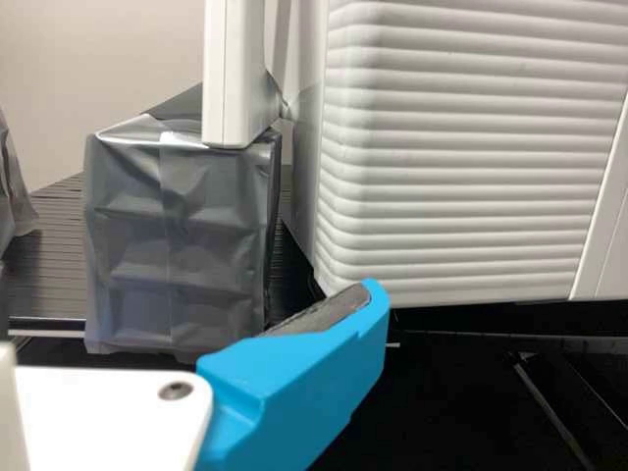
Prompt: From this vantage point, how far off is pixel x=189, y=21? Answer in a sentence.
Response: Its depth is about 28.0 inches.

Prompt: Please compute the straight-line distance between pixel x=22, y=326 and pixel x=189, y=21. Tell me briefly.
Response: approx 23.9 inches

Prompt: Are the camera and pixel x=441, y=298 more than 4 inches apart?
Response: yes

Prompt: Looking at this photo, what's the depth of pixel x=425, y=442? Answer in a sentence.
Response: The depth is 15.7 inches.

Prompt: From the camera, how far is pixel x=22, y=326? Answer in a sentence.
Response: It's 10.3 inches away.

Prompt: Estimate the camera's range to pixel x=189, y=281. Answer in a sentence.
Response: It's roughly 8.6 inches from the lens.

